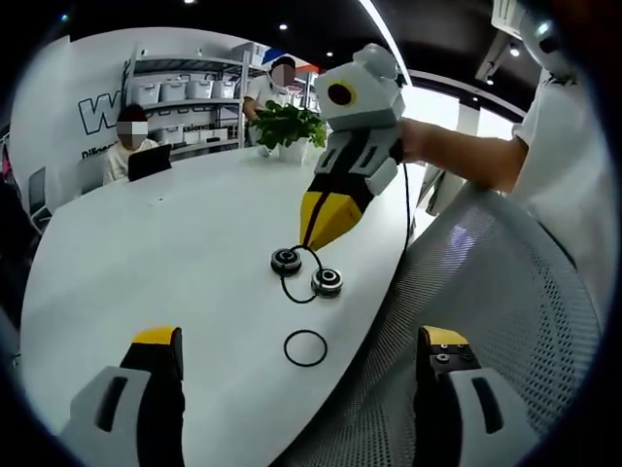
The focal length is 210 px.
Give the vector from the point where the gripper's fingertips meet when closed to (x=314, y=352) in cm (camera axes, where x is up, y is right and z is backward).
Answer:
(-5.9, 0.4, -7.0)

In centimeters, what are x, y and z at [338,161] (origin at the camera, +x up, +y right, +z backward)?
(6.9, 2.9, -18.0)

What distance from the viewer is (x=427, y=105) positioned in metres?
3.969

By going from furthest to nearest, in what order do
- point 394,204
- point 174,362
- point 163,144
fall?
1. point 163,144
2. point 394,204
3. point 174,362

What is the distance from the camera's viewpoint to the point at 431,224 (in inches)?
13.24

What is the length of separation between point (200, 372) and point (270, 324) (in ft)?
0.312

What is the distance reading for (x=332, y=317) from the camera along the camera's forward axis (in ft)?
0.742

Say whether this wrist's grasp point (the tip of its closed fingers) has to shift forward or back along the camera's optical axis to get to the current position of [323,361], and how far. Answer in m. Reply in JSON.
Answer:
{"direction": "forward", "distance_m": 0.061}

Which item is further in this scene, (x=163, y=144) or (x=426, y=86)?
(x=426, y=86)

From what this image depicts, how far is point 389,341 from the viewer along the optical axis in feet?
0.667

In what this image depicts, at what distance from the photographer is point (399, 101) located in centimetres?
14.8

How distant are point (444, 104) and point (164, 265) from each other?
628.3cm

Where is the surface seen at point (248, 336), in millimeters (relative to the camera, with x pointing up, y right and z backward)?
(-105, -62, -193)

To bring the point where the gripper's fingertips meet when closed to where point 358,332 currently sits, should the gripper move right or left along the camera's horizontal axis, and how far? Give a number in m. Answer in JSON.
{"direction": "right", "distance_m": 0.054}

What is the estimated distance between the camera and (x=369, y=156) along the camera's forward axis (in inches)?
6.25

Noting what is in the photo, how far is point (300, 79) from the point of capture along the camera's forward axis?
3.004 m

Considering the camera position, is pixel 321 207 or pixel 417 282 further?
pixel 417 282

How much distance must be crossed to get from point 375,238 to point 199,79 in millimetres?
3143

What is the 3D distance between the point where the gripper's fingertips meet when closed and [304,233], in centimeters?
7.6

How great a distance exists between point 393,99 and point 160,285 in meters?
0.347

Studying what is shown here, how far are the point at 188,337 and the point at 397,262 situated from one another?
32.9 cm

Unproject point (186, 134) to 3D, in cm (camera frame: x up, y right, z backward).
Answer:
(121.8, -144.9, -193.8)

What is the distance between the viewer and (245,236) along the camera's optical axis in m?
0.354

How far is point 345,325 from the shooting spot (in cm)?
21.7

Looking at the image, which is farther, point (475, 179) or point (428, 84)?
point (428, 84)

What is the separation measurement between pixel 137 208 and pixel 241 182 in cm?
34.0

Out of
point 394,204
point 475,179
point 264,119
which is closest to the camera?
point 475,179
